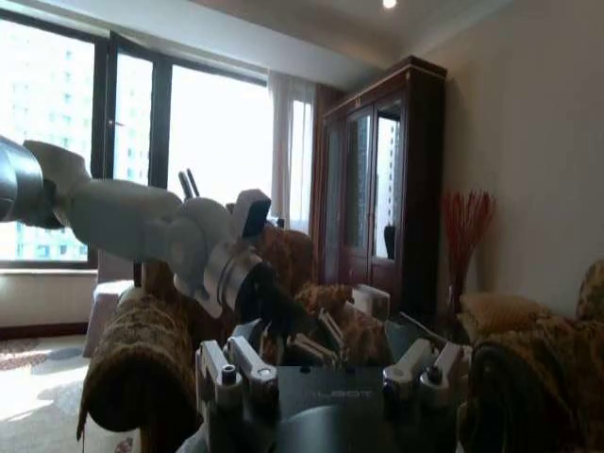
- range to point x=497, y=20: 2.281 meters
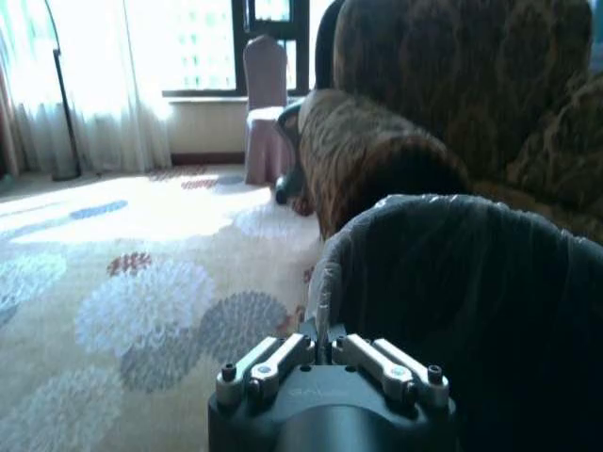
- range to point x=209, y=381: 0.800 meters
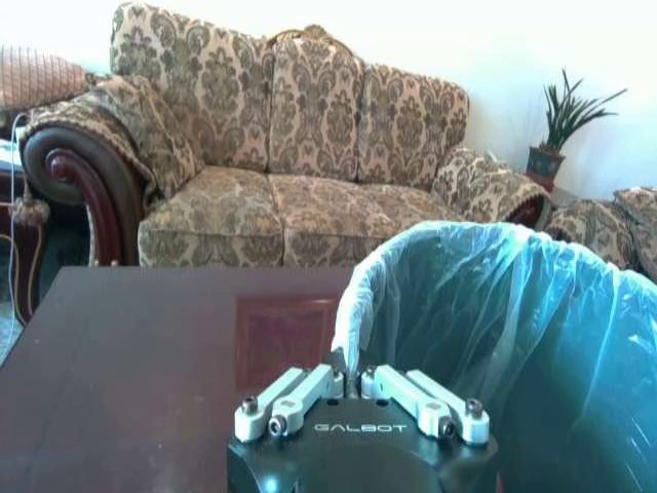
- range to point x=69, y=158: 1.065 meters
